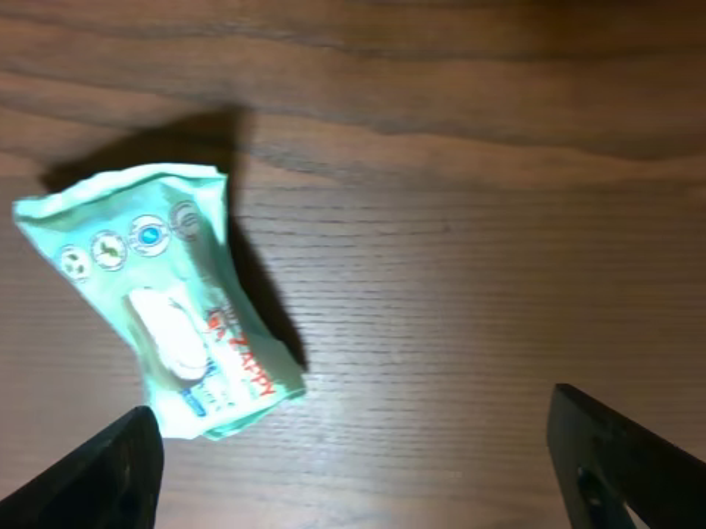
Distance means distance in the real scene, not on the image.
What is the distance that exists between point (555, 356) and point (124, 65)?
0.21 m

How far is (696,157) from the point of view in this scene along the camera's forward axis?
7.29 inches

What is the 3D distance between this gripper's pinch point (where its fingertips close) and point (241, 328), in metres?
0.09

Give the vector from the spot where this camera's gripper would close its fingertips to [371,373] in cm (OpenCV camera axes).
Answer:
(1.1, 1.6, 12.6)

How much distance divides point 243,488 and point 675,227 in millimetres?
236

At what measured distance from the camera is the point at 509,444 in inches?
9.41

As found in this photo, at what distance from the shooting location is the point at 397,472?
0.803 feet

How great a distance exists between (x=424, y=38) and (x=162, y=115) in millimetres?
99

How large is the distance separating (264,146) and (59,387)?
153 mm

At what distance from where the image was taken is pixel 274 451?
23.8 centimetres

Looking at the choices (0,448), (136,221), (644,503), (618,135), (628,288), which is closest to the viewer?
(644,503)

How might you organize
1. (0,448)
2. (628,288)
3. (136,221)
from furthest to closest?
1. (0,448)
2. (628,288)
3. (136,221)

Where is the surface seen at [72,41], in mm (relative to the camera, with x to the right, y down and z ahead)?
(-99, -78, 163)

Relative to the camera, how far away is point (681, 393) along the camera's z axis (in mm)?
229

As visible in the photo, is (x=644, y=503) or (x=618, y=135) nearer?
(x=644, y=503)

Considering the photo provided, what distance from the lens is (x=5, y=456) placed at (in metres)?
0.24

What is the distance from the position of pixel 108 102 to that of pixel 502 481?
0.25 meters

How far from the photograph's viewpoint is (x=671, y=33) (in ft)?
0.55

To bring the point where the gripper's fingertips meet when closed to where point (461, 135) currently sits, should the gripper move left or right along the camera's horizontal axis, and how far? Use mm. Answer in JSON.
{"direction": "right", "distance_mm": 43}

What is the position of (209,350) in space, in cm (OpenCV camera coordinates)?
(-5.4, 3.2, 17.7)

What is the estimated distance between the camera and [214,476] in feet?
0.80

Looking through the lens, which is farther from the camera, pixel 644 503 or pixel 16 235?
pixel 16 235

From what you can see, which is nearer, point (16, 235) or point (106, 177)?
point (106, 177)

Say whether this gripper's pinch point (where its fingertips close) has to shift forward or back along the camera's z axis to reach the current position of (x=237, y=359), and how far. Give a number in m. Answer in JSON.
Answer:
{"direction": "forward", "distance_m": 0.085}

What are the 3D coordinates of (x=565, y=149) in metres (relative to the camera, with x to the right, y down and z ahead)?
(0.081, -0.044, 0.183)

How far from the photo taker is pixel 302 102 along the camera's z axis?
0.569 ft

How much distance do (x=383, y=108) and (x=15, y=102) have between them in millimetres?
136
